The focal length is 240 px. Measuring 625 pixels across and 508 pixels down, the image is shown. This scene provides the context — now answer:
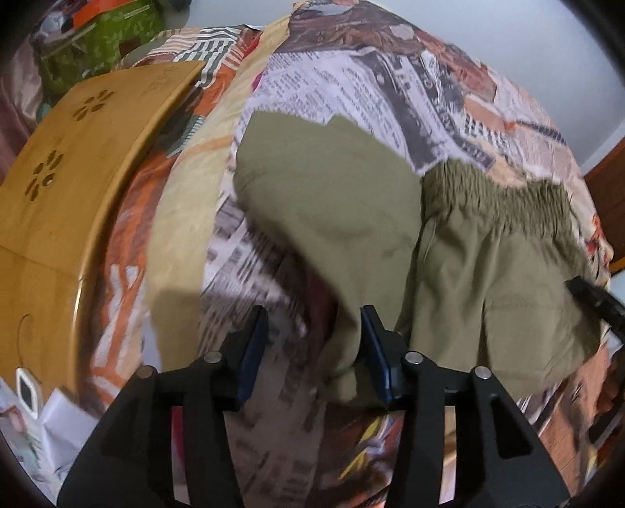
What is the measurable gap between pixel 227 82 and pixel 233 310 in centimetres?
39.7

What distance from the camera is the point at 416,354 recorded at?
0.07m

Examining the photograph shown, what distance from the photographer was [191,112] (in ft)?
0.89

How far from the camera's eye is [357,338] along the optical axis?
0.10 meters

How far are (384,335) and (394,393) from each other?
0.088ft

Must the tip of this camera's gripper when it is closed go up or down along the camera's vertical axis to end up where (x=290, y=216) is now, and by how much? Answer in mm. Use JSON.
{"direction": "up", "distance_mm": 51}

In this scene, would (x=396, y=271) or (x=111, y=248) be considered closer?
(x=396, y=271)

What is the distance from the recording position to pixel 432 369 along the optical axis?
0.219 feet

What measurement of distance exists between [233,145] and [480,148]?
0.30 metres

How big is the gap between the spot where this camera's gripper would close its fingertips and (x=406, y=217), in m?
0.09

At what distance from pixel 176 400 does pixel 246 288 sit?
63 mm

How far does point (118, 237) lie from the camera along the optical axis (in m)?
0.16

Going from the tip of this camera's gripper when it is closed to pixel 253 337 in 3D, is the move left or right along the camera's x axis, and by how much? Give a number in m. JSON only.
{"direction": "left", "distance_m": 0.023}

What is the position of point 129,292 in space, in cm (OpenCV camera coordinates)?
(-15.2, 3.3, 15.3)

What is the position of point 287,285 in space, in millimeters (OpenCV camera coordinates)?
(-13, 17, 119)

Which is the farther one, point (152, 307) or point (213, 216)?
point (213, 216)

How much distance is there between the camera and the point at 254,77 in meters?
0.20

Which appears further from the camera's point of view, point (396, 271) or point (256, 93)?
point (256, 93)

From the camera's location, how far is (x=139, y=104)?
184 mm

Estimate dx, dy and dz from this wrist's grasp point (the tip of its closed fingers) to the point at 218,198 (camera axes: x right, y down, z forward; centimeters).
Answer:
(-5.6, -6.6, 0.1)

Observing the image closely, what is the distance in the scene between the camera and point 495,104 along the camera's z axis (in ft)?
0.85

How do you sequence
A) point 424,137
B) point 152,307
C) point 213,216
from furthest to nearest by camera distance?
point 424,137
point 213,216
point 152,307

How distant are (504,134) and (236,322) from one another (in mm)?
439

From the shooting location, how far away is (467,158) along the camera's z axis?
23.4cm

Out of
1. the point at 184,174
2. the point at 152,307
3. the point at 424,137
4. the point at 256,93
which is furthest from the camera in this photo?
the point at 424,137

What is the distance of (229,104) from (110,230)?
0.16 meters

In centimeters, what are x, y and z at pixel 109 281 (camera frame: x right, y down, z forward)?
(-17.7, 2.5, 15.1)
